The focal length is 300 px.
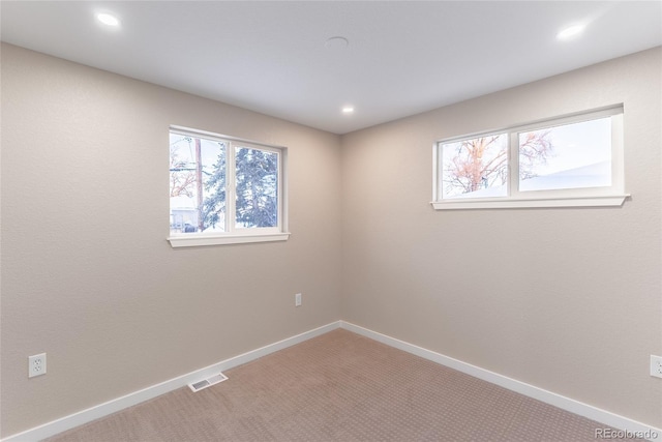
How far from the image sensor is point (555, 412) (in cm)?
209

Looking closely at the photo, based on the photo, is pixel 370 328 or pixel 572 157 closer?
pixel 572 157

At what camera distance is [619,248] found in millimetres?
1930

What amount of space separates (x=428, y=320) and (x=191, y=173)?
2523 mm

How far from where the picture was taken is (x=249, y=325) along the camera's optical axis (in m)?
2.85

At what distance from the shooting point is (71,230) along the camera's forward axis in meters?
1.95

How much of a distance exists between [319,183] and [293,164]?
16.1 inches

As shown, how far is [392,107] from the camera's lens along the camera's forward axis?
9.13ft

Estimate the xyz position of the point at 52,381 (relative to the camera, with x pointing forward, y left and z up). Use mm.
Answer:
(1889, 1727, -993)

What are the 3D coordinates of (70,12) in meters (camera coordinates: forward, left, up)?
(1.49, 1.27, 1.02)

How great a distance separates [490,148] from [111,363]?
3340 millimetres

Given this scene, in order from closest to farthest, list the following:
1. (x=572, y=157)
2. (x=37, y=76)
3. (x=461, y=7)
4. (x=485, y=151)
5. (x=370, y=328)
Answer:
(x=461, y=7) < (x=37, y=76) < (x=572, y=157) < (x=485, y=151) < (x=370, y=328)

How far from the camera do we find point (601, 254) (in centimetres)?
199

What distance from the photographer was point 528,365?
2.30 meters

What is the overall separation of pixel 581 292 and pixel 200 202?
9.68 feet

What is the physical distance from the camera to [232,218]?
281 centimetres

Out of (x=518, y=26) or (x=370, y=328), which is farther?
(x=370, y=328)

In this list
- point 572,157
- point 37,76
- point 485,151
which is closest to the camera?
point 37,76

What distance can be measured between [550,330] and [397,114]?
220 centimetres

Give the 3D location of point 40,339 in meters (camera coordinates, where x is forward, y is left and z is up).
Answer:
(1.85, 1.77, -0.72)

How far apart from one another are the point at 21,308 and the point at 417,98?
3.10 metres

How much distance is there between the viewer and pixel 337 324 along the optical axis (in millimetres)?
3699

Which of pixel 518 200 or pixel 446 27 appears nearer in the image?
pixel 446 27
